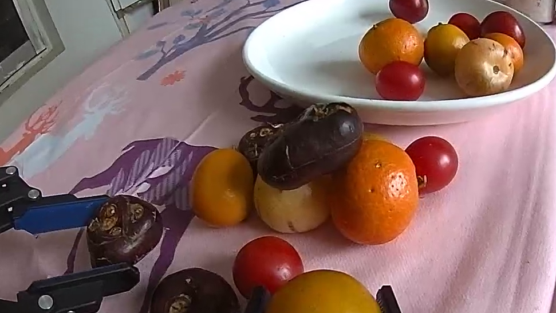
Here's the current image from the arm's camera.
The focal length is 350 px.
**Looking at the picture, what's the actual width of the orange @ (374, 192)?
a. 3.7 cm b. 6.6 cm**
a.

**How far apart, point to point, are the orange @ (374, 192) and the plate @ (300, 53)?
a. 42.4 cm b. 21.2 cm**
b.

**From where this photo was taken, how far away is the plate?
a. 29.9 cm b. 20.1 cm**
a.

